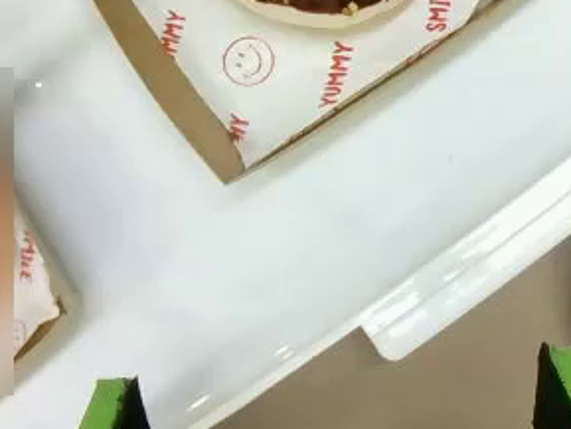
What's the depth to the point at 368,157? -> 237 millimetres
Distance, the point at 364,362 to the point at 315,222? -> 51 millimetres
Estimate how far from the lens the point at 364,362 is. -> 240 millimetres
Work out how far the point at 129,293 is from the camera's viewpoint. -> 252 millimetres
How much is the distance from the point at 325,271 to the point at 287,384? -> 43 millimetres
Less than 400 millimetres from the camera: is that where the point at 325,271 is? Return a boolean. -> True
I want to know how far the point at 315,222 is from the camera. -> 240 millimetres
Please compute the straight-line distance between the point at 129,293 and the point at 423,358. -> 106 millimetres
